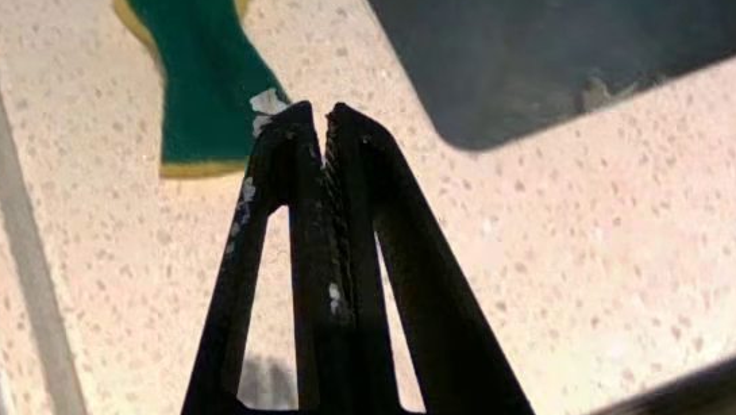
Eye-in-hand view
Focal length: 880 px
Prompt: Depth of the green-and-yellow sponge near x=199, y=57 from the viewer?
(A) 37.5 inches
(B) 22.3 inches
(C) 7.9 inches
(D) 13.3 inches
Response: (D)

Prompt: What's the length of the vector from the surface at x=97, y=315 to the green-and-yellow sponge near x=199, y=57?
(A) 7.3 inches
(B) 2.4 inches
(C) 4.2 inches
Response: (C)

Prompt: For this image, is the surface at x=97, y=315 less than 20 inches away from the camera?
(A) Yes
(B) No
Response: (A)

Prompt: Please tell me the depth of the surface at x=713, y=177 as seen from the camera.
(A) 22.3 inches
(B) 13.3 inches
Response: (B)

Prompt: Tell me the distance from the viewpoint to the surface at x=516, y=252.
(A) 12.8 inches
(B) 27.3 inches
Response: (A)

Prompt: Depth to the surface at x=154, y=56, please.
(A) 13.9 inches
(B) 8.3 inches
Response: (A)

